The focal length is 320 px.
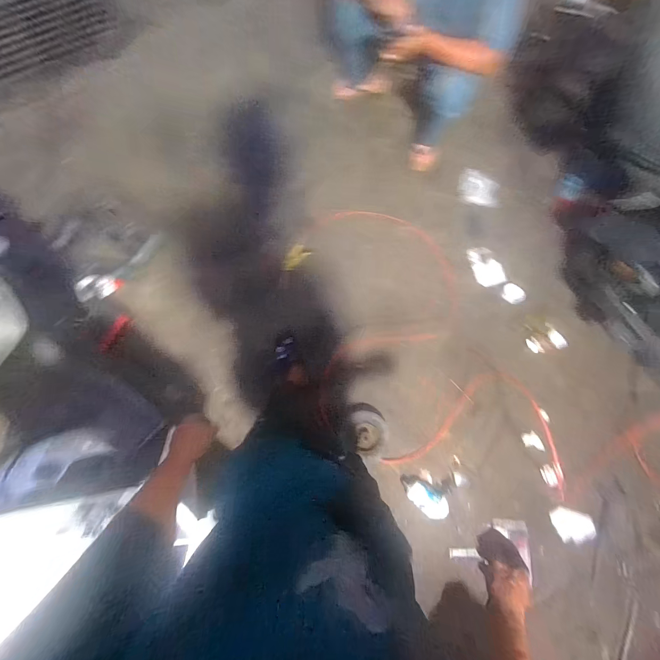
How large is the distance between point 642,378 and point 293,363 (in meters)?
1.342

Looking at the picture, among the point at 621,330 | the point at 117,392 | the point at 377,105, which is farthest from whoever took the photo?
the point at 377,105

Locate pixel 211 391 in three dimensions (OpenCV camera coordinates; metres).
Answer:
(-0.495, 0.257, 1.358)

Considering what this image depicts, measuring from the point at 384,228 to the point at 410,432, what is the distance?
86.2cm

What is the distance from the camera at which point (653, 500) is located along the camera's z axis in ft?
3.766

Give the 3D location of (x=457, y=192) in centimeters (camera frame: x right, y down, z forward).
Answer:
(54.9, -59.3, 139.9)

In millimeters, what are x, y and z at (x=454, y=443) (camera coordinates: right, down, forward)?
(511, 463, 1330)

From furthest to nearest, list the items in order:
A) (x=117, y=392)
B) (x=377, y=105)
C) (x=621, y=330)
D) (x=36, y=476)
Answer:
(x=377, y=105) → (x=621, y=330) → (x=117, y=392) → (x=36, y=476)

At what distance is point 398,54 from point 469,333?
3.412 feet

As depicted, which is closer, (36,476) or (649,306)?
(36,476)

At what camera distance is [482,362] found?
4.442 ft

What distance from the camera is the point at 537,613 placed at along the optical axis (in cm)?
119.1

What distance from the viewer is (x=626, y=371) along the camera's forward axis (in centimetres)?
124.4

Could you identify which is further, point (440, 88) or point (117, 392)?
point (440, 88)

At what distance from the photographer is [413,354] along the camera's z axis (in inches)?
55.05

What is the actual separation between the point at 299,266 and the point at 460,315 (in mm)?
721

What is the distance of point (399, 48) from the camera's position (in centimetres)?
105.8

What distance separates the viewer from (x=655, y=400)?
1.209 m

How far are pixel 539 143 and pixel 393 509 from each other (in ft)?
6.210

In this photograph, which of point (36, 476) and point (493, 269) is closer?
point (36, 476)

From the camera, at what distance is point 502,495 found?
1277 mm

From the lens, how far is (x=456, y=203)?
141.5cm

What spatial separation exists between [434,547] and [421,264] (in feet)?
3.550
